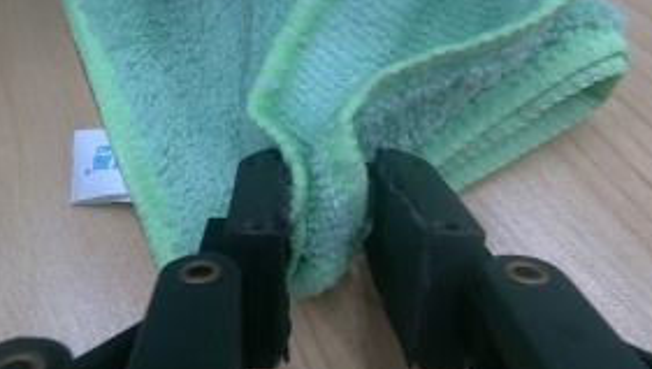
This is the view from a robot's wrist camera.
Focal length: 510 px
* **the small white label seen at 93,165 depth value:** 13.1 cm
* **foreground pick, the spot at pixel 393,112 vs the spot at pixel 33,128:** the spot at pixel 393,112
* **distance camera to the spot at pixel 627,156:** 11.8 cm
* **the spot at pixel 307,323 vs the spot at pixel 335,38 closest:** the spot at pixel 335,38
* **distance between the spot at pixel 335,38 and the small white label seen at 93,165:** 7.8 cm
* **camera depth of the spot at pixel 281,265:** 7.3 cm
